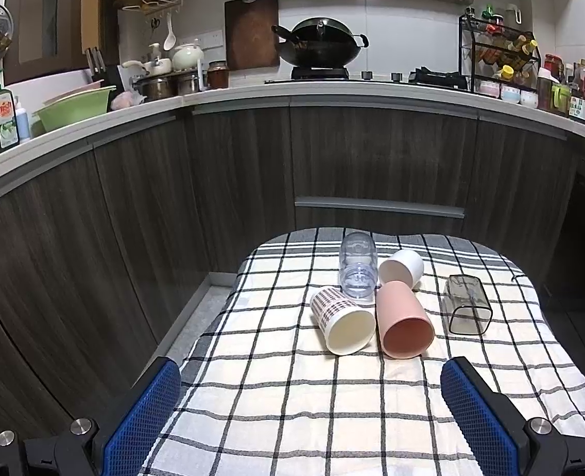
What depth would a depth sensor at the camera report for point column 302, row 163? 1032 mm
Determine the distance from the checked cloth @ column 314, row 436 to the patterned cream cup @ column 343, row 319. 154 mm
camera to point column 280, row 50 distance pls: 1076 mm
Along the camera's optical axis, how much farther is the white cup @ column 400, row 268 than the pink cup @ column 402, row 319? 128 mm
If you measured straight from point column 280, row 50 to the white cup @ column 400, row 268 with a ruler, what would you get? 994 mm
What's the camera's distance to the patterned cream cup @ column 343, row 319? 398 mm
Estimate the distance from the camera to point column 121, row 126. 730 mm
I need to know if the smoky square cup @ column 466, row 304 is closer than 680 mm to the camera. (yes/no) yes
